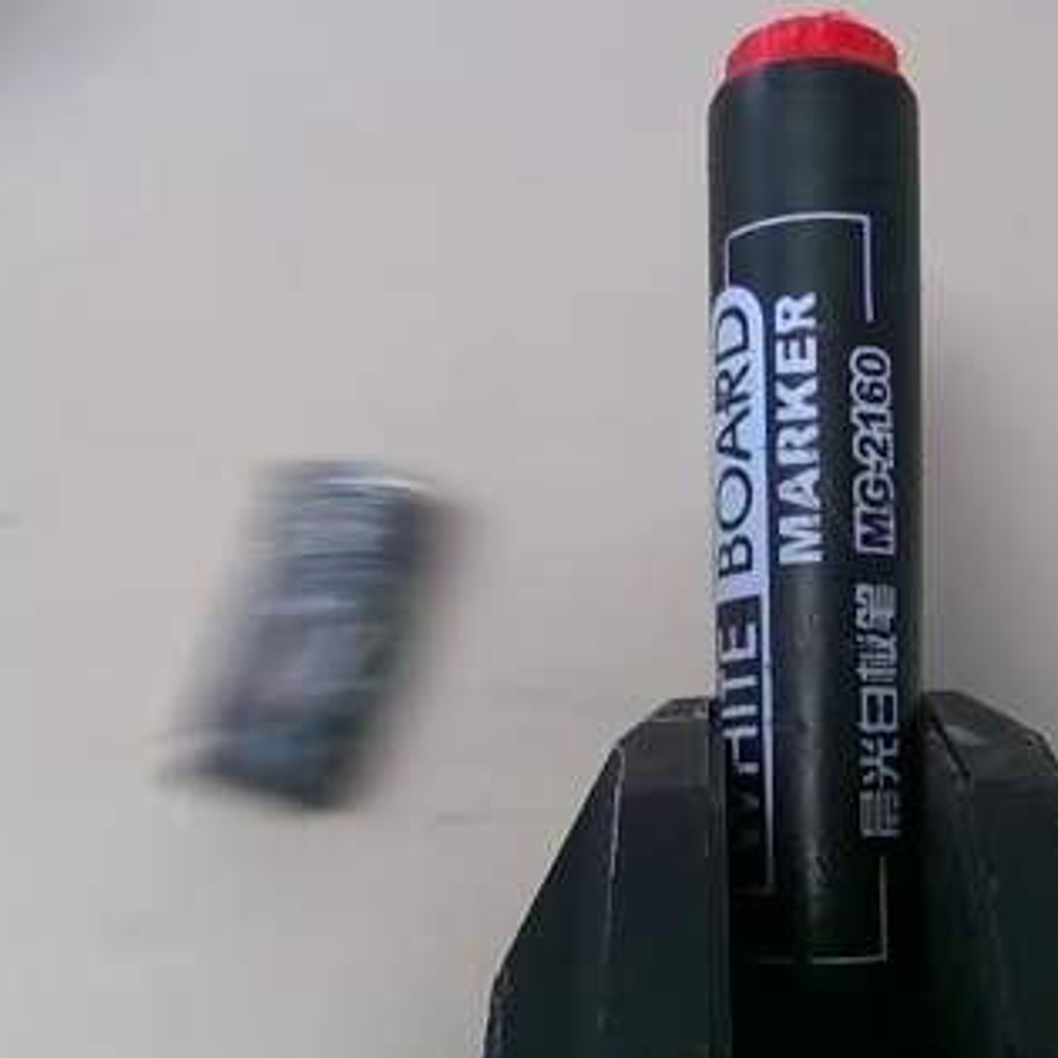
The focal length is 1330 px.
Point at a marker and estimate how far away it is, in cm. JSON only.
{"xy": [811, 112], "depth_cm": 11.4}
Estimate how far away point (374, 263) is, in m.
0.184
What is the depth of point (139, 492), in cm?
17.4
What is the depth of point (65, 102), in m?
0.183
